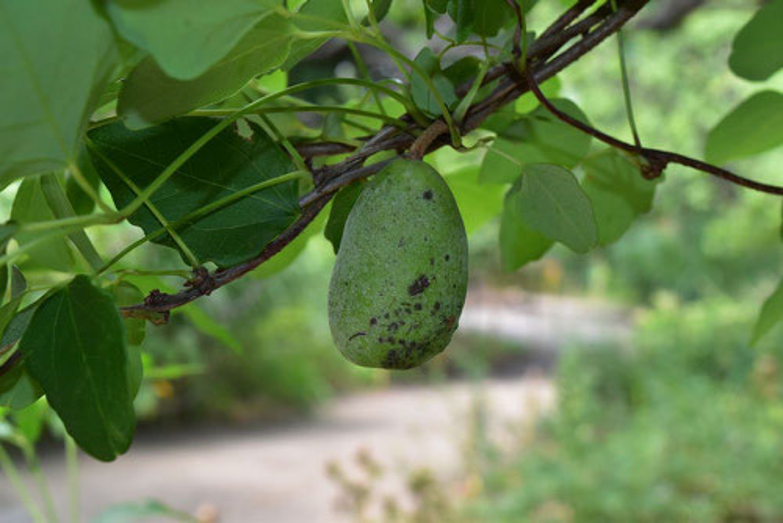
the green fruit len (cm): 7.1
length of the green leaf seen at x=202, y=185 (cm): 8.0
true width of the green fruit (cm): 4.5
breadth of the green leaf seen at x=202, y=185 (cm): 4.7
